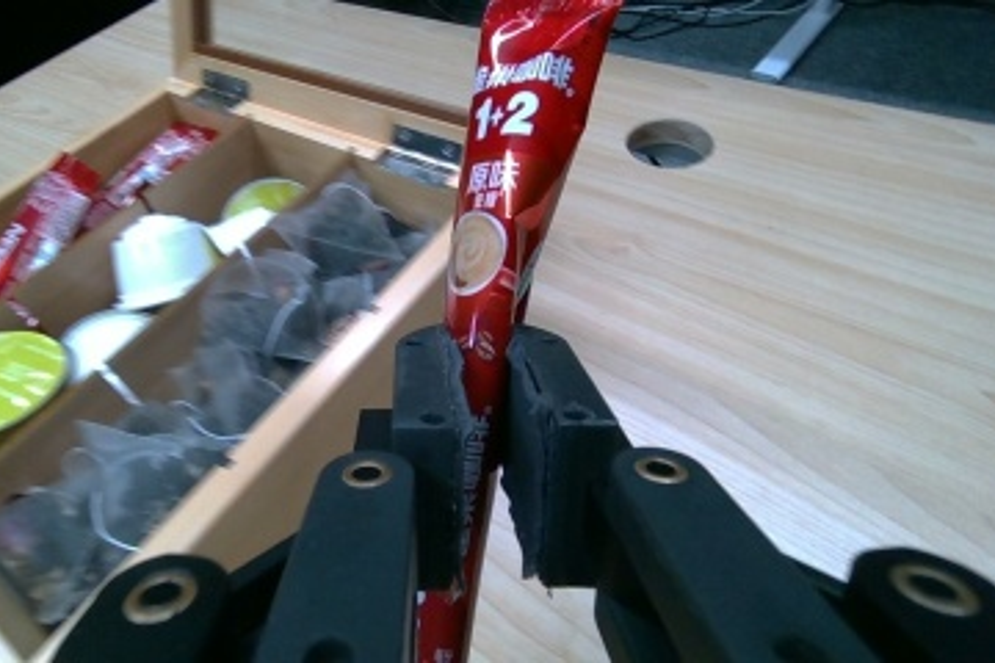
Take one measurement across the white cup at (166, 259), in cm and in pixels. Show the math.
Physical span ~ 4.1 cm
Opposite edges: (115, 265), (214, 255)
Span in pixels = sqrt((214 - 115)**2 + (265 - 255)**2) = 100 px
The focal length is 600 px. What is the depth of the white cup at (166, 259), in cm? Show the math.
Distance from the camera = focal length * physical span / span in pixels = 600 * 4.1 / 100 = 24.6 cm
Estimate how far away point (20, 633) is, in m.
0.162
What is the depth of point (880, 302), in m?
0.268
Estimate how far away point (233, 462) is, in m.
0.177
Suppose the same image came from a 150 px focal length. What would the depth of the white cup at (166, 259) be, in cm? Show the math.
Distance from the camera = focal length * physical span / span in pixels = 150 * 4.1 / 100 = 6.2 cm
